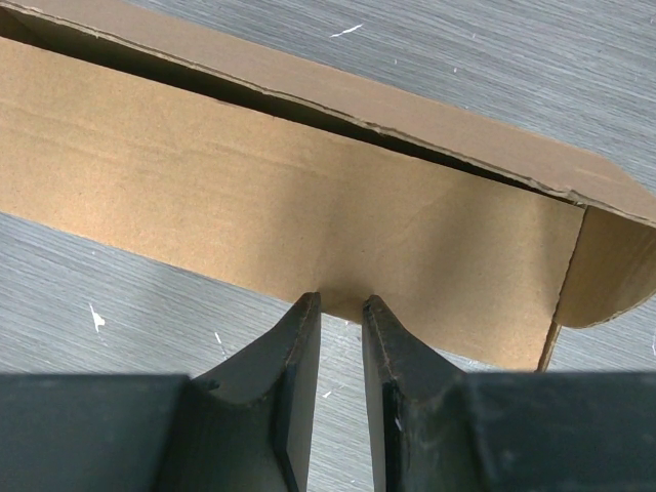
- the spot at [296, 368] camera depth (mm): 87
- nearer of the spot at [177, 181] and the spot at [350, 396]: spot at [177, 181]
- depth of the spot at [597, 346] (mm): 316
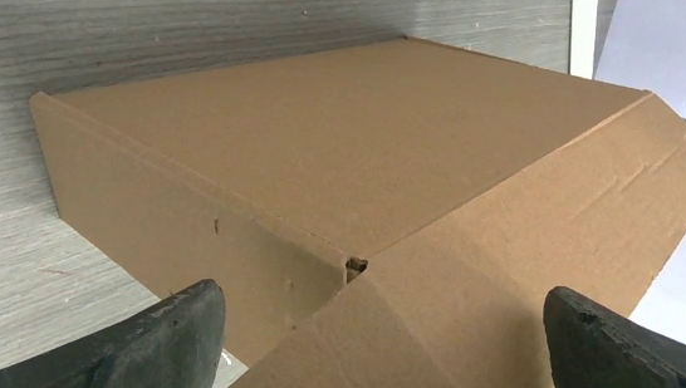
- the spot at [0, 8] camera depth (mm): 222
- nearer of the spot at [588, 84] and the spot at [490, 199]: spot at [490, 199]
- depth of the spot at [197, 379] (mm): 126
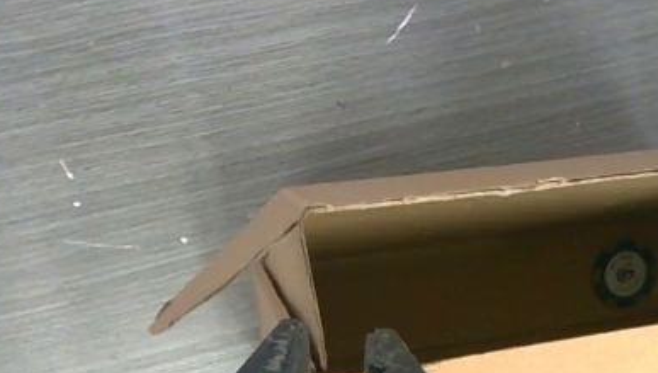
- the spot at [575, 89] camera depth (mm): 413
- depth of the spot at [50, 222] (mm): 371
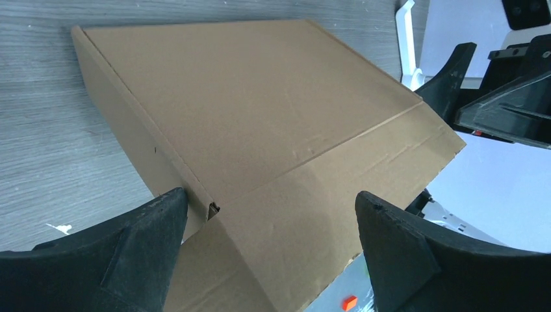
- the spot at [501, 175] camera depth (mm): 687
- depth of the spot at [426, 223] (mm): 92
